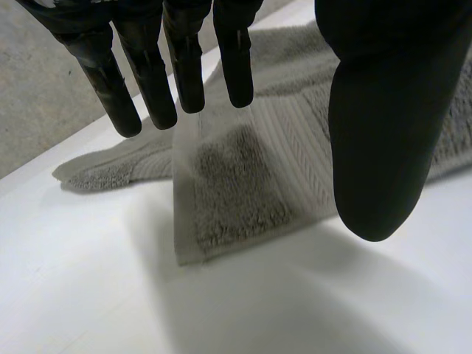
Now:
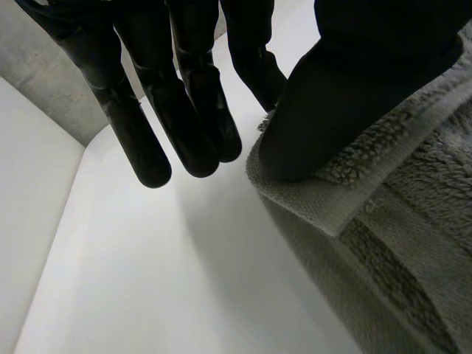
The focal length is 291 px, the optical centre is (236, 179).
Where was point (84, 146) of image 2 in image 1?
out of view
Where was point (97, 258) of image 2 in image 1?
out of view
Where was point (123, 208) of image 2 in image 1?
out of view
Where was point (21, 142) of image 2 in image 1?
out of view
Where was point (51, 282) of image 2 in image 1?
out of view
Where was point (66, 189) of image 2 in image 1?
out of view
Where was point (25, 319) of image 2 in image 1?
out of view
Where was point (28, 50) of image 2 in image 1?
out of view
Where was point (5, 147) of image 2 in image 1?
out of view
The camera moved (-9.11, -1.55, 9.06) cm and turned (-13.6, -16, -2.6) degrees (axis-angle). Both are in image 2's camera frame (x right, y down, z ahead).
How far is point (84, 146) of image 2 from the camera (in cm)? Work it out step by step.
In image 1: out of view, so can't triangulate
Estimated depth ≈ 56.3 cm
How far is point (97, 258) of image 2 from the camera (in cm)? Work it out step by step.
In image 1: out of view, so can't triangulate
Estimated depth ≈ 24.0 cm
